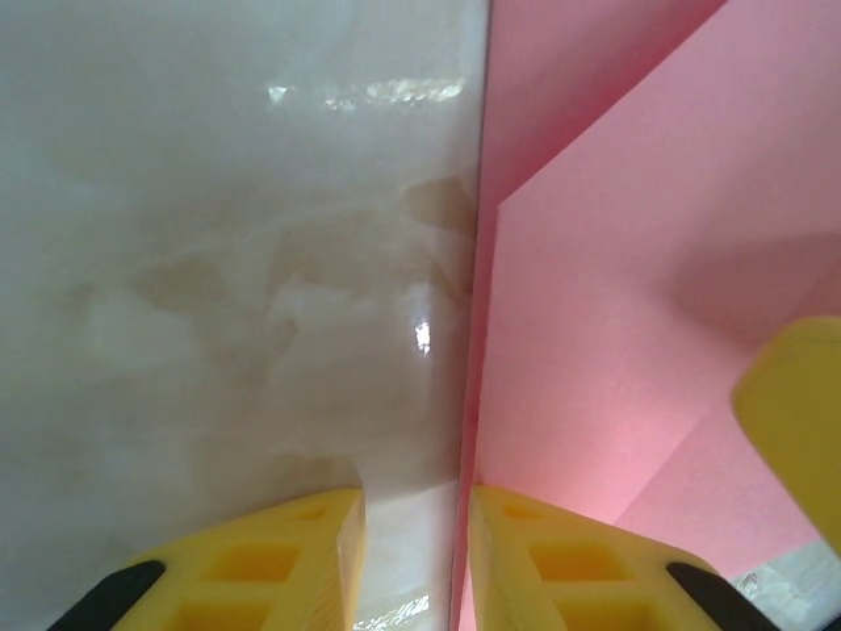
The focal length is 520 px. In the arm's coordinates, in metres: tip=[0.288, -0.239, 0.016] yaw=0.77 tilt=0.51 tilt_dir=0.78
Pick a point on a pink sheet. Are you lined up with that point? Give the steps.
Pink sheet: at (678, 233)
Spot straight below the gripper: (406, 495)
Gap right in the picture ≈ 0.059 m
Gap up in the picture ≈ 0.043 m
Picture right, in the arm's axes = (cos(yaw), sin(yaw)) = (cos(0.77), sin(0.77)) = (0.718, 0.696)
Picture up, in the arm's axes = (-sin(yaw), cos(yaw)) = (-0.696, 0.718)
Move = gap right × picture right + gap up × picture up = 0.059 × (0.718, 0.696) + 0.043 × (-0.696, 0.718) = (0.012, 0.072) m
Goal = tip + move = (0.288, -0.239) + (0.012, 0.072) = (0.300, -0.167) m
Distance to move = √(0.012² + 0.072²) = 0.073 m
Lined up (within 0.02 m)? 0.073 ≥ 0.02, so no
